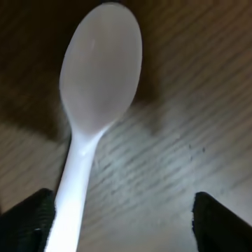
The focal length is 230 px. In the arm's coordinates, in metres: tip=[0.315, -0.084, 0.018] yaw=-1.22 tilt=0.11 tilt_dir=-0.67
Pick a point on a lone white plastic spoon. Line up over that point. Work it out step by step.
Lone white plastic spoon: at (101, 63)
Where the gripper would land: (117, 167)
Gap right in the picture ≈ -0.007 m
Gap up in the picture ≈ 0.056 m
Picture right, in the arm's axes = (cos(yaw), sin(yaw)) = (cos(-1.22), sin(-1.22)) = (0.344, -0.939)
Picture up, in the arm's axes = (-sin(yaw), cos(yaw)) = (0.939, 0.344)
Move = gap right × picture right + gap up × picture up = -0.007 × (0.344, -0.939) + 0.056 × (0.939, 0.344) = (0.050, 0.026) m
New position = tip + move = (0.315, -0.084) + (0.050, 0.026) = (0.365, -0.058) m
Distance to move = √(0.050² + 0.026²) = 0.056 m
Lined up already (within 0.02 m)? 0.056 ≥ 0.02, so no
